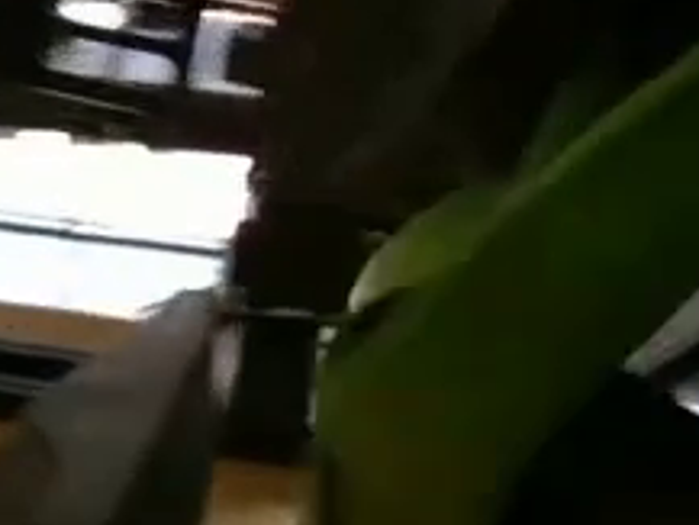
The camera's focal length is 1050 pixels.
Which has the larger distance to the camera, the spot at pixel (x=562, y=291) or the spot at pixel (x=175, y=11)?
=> the spot at pixel (x=175, y=11)
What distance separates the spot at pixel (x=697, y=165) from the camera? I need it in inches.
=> 3.3 inches
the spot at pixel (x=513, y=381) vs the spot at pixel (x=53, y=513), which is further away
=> the spot at pixel (x=513, y=381)
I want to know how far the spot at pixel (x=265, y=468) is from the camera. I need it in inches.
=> 24.2 inches
